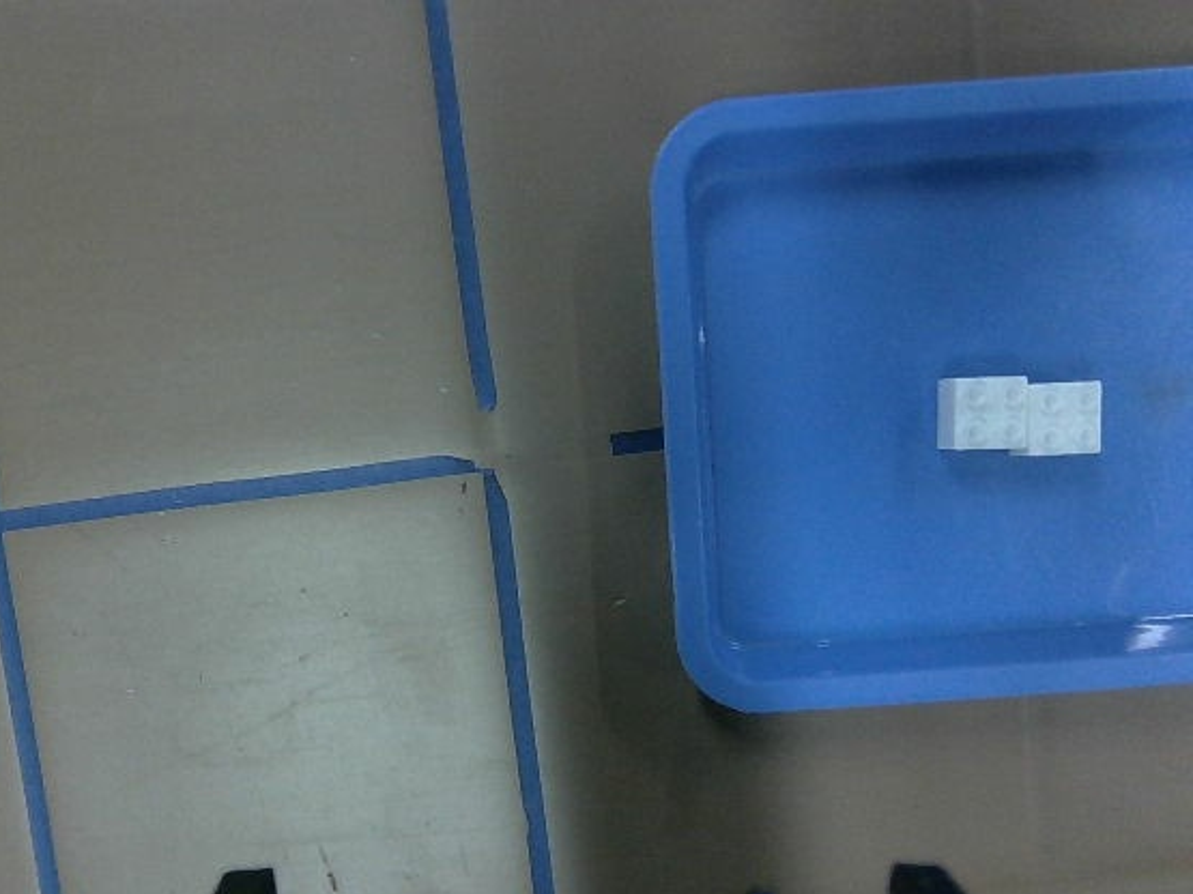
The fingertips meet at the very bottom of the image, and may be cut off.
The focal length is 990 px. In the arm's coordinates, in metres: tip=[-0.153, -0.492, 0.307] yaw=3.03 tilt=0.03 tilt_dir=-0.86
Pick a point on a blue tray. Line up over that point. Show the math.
Blue tray: pixel (860, 246)
Where the gripper would land: (549, 582)
Gap right in the image ≈ 0.143 m
Gap up in the image ≈ 0.155 m
Image right, in the arm's axes = (cos(yaw), sin(yaw)) = (cos(3.03), sin(3.03)) = (-0.994, 0.111)
Image up, in the arm's axes = (-sin(yaw), cos(yaw)) = (-0.111, -0.994)
Move = gap right × image right + gap up × image up = 0.143 × (-0.994, 0.111) + 0.155 × (-0.111, -0.994) = (-0.159, -0.138) m
Target = tip + move = (-0.153, -0.492) + (-0.159, -0.138) = (-0.312, -0.630) m
Distance to move = √((-0.159)² + (-0.138)²) = 0.211 m
Lined up to begin with (within 0.02 m)? 0.211 ≥ 0.02, so no
